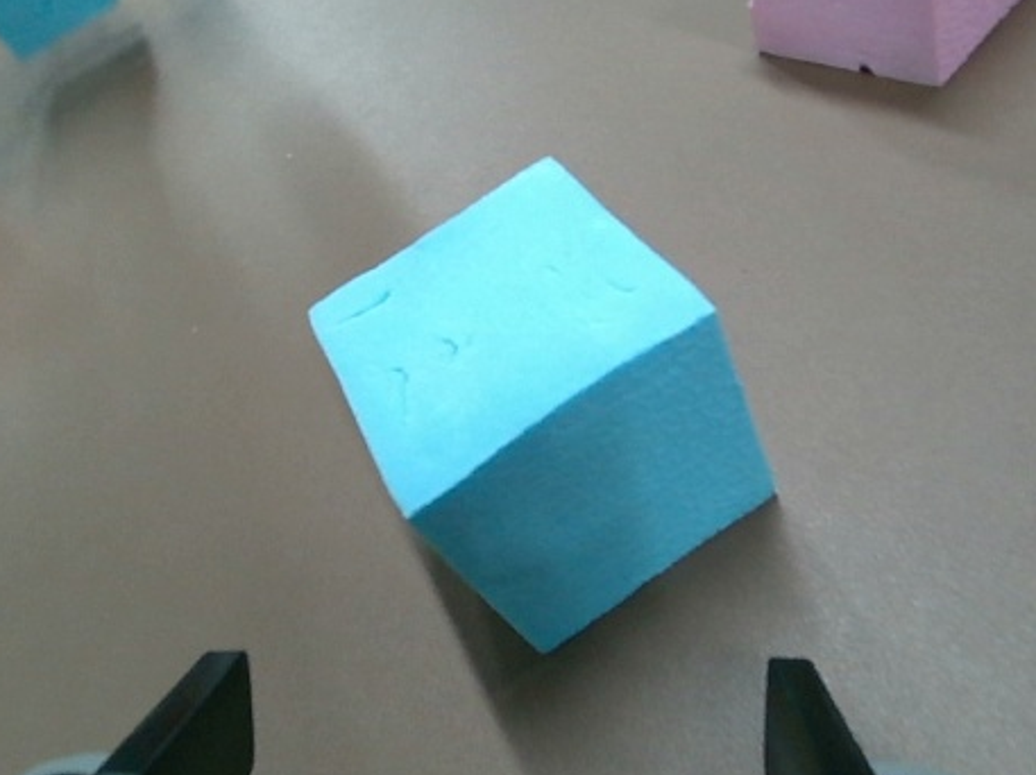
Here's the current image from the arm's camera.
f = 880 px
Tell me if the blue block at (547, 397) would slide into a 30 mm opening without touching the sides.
No.
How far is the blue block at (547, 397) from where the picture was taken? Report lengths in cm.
14.3 cm.
